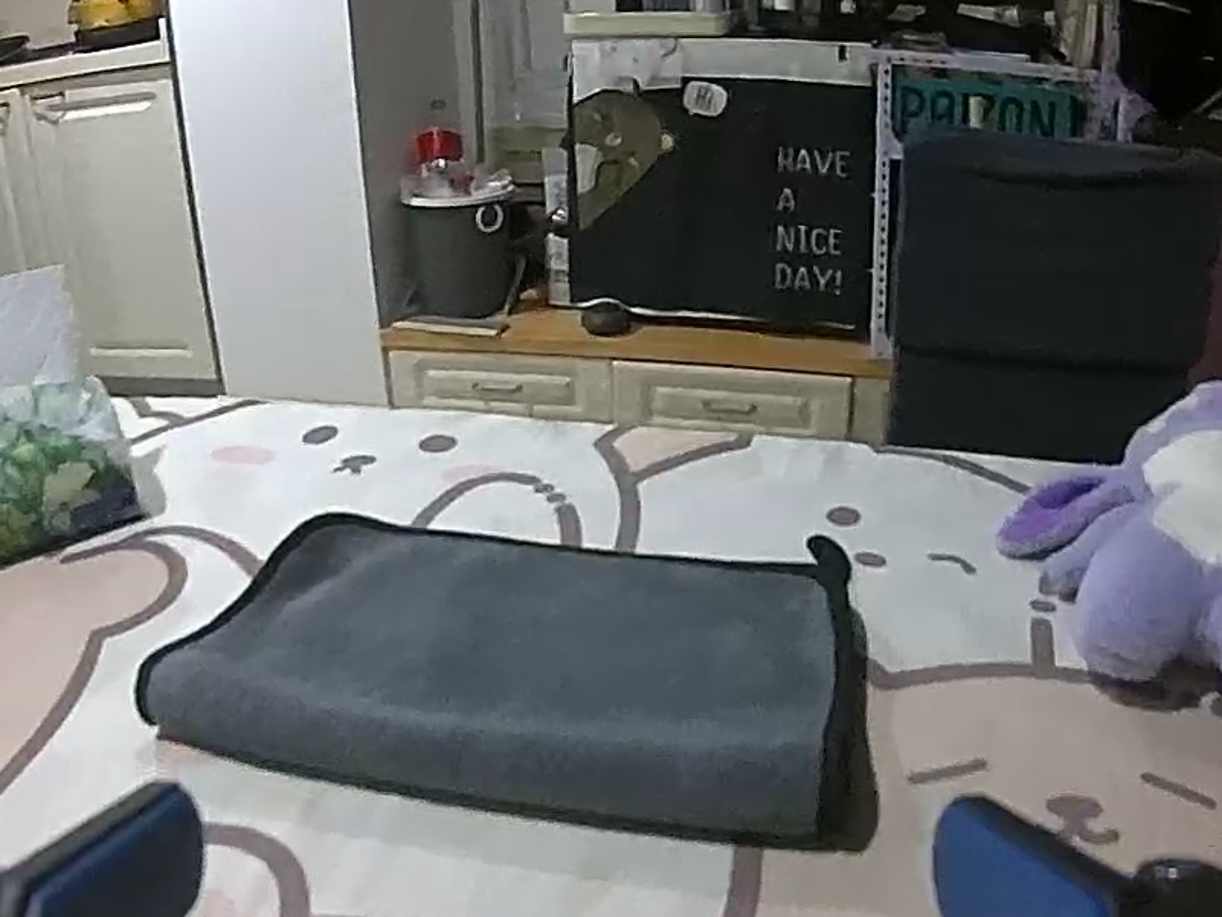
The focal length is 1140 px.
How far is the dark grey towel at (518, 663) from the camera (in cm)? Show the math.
Real span ≈ 30.5 cm
Edges: (197, 633), (862, 697)
Span in the image = √((862 − 197)² + (697 − 633)²) = 668 px
Distance = focal length × real span ÷ span in the image = 1140 × 30.5 ÷ 668 = 52.1 cm
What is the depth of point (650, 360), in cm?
227.4
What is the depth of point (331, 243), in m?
2.333
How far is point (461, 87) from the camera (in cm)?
253.0
